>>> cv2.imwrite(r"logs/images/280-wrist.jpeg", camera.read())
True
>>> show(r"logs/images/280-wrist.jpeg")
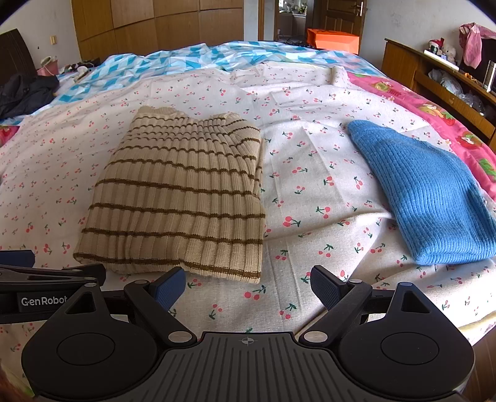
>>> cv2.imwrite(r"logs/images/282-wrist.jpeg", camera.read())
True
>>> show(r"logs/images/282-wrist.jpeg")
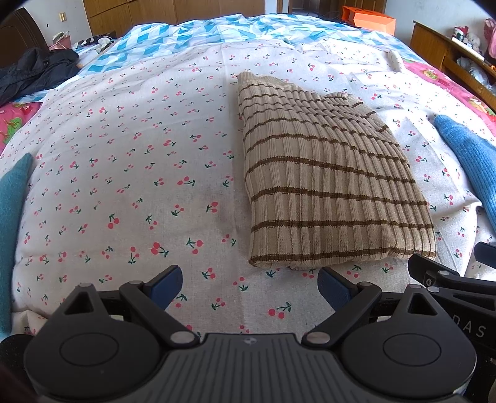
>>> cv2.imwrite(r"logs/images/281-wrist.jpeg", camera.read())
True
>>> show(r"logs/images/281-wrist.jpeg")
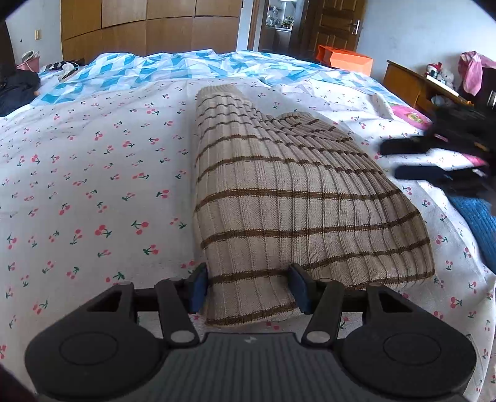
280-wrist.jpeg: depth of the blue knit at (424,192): 20.5 cm
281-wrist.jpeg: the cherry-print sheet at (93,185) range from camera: 20.8 cm
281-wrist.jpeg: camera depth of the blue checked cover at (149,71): 55.3 cm
